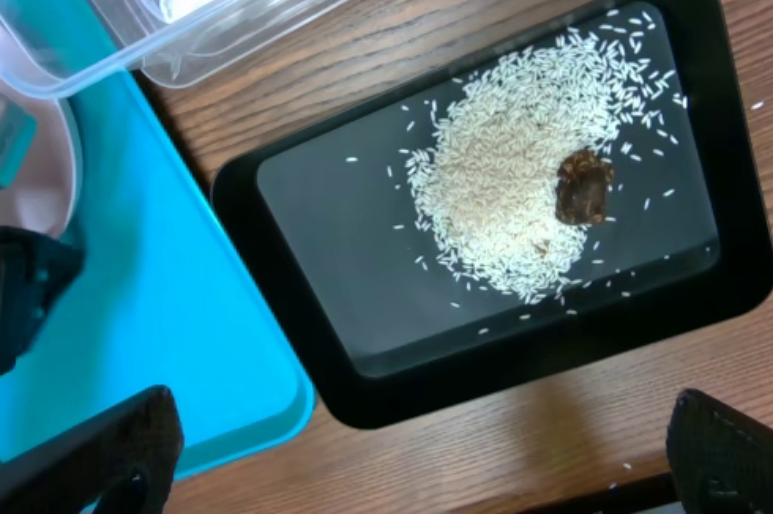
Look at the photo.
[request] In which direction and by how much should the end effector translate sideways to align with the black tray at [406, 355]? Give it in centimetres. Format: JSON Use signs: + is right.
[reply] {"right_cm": -1.2}
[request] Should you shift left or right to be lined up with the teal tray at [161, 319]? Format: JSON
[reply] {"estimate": "left"}
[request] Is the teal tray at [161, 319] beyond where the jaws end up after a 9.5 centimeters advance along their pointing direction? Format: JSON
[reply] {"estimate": true}
